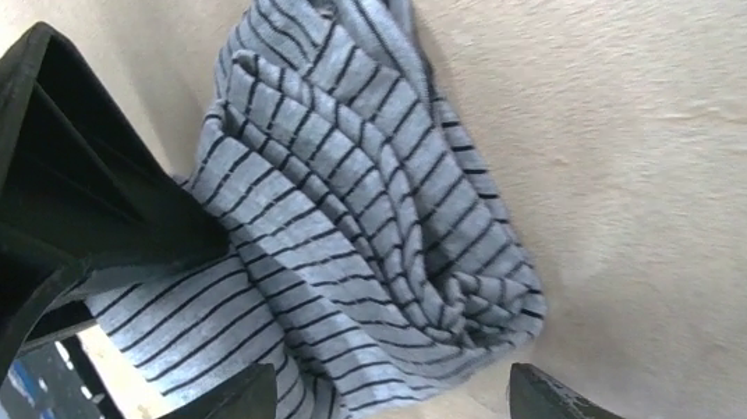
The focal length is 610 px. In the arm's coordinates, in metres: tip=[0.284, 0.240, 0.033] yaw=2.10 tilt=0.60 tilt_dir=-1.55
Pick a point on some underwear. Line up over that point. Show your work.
Underwear: at (354, 230)
Going straight down, the gripper lands at: (403, 354)
Gap right in the image ≈ -0.015 m
Gap up in the image ≈ 0.030 m
Image right, in the arm's axes = (cos(yaw), sin(yaw)) = (cos(2.10), sin(2.10)) = (-0.505, 0.863)
Image up, in the arm's axes = (-sin(yaw), cos(yaw)) = (-0.863, -0.505)
Move = gap right × image right + gap up × image up = -0.015 × (-0.505, 0.863) + 0.030 × (-0.863, -0.505) = (-0.018, -0.028) m
Goal = tip + move = (0.284, 0.240) + (-0.018, -0.028) = (0.266, 0.212) m
Distance to move = √((-0.018)² + (-0.028)²) = 0.033 m
Lined up before the move (within 0.02 m)? 0.033 ≥ 0.02, so no
